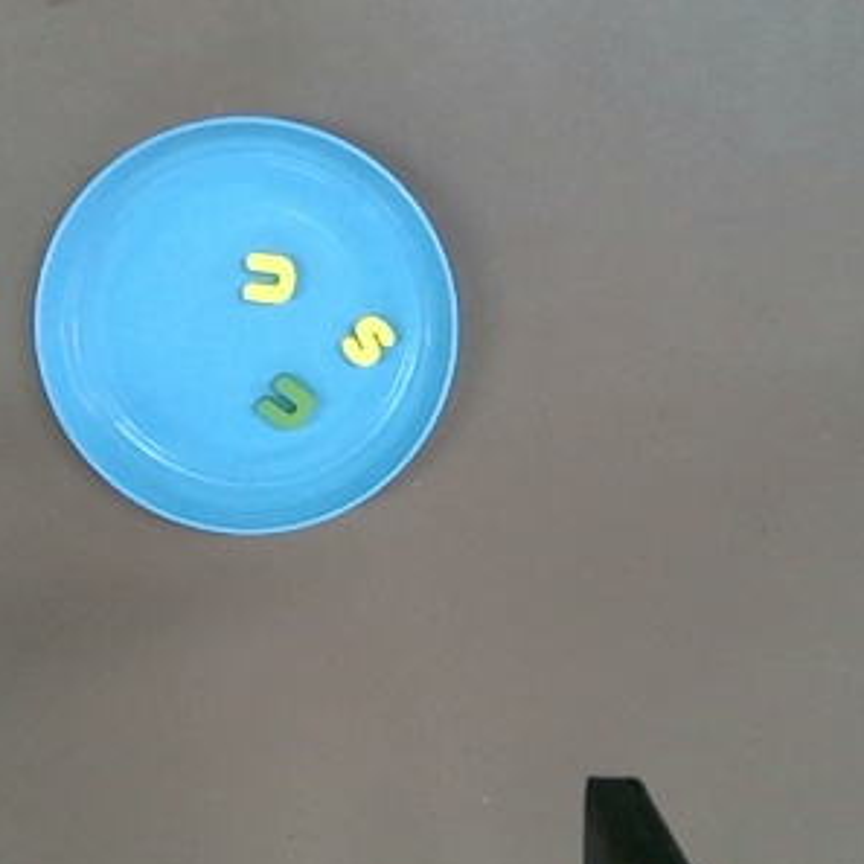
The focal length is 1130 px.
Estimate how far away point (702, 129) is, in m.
0.541
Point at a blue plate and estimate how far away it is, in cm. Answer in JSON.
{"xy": [161, 362], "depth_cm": 54.7}
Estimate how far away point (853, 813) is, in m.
0.618
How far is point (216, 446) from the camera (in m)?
0.556
